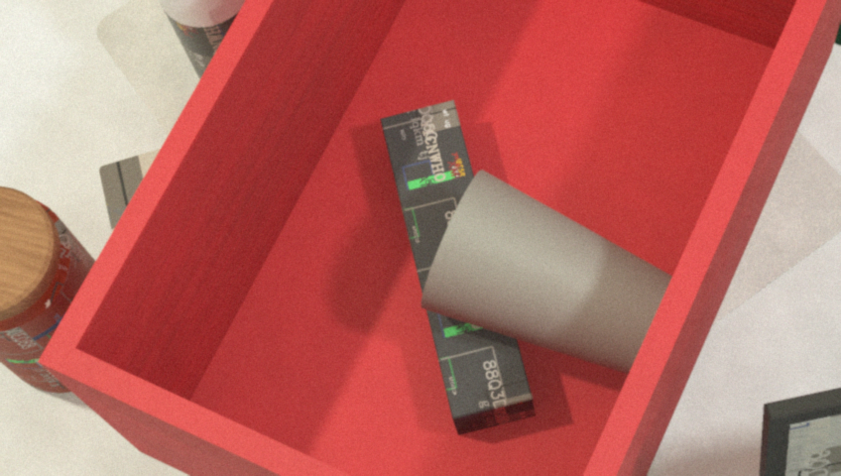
**how far away is the box at (427, 209) from the camera in this shot
(Unit: centimeters) Number only.**
86.7

**Judging from the image, how far is pixel (422, 128) from pixel (107, 375), in centimeters? Number only.**
25.8

**Depth of the cup at (541, 278) from the viewer, in centimeters? Number only.**
77.6

**Give an estimate of the distance between pixel (168, 473) and the cup at (541, 278). (Unit: centimeters) Number only.**
24.7

**the camera and pixel (504, 144) less than 200 cm apart? Return a boolean.**
true

**Pixel (536, 185) — depth, in centimeters? Number only.**
90.4

